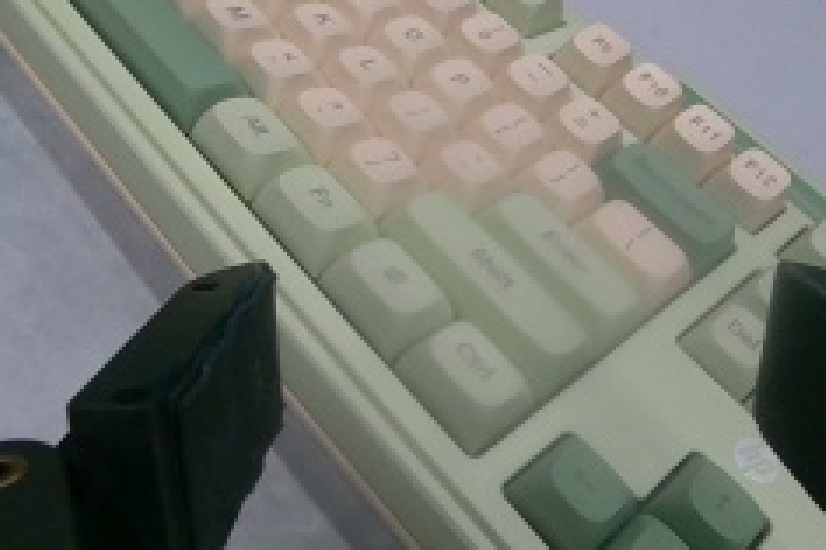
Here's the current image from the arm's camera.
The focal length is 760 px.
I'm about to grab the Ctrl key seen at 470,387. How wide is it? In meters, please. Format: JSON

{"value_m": 0.022}

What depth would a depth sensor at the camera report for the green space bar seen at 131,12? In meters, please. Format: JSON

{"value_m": 0.174}

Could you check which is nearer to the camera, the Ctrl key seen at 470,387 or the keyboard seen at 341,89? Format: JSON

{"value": "Ctrl key"}

